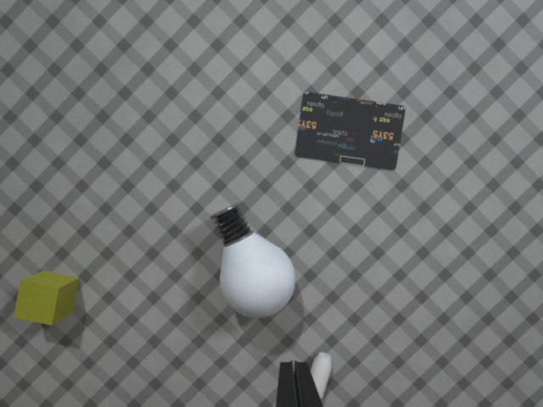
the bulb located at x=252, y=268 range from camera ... 10.1 inches
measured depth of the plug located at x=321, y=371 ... 11.9 inches
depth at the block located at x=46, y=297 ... 11.1 inches
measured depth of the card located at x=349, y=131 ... 11.9 inches
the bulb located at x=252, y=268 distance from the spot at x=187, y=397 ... 6.0 inches
